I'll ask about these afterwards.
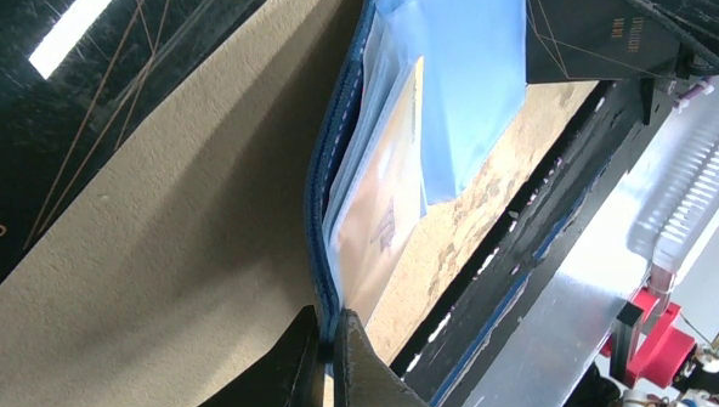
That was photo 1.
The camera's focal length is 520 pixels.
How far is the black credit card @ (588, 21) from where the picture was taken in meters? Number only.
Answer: 0.186
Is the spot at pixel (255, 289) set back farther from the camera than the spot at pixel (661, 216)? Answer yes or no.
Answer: no
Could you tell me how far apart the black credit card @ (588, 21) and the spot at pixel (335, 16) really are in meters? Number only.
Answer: 0.100
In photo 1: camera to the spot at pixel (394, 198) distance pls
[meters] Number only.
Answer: 0.151
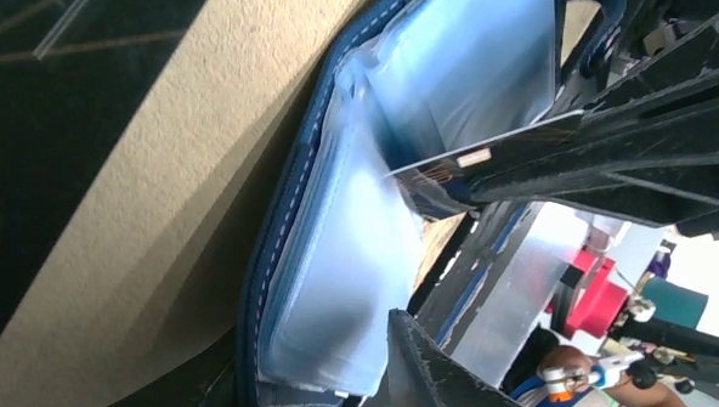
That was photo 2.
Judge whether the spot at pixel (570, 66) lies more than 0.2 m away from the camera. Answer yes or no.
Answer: yes
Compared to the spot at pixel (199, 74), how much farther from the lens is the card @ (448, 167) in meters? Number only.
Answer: 0.059
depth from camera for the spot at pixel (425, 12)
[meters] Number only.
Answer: 0.128
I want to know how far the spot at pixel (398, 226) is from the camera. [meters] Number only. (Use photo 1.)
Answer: 0.161
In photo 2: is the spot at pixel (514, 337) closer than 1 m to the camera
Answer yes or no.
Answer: yes
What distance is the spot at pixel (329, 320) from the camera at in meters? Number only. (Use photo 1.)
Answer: 0.126
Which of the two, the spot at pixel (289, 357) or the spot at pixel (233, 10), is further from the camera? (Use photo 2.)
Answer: spot at pixel (289, 357)
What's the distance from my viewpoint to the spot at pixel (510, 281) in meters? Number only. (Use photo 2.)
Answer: 0.420
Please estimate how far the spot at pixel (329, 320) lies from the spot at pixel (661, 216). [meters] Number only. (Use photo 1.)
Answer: 0.611
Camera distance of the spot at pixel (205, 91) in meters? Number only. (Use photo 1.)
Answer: 0.120
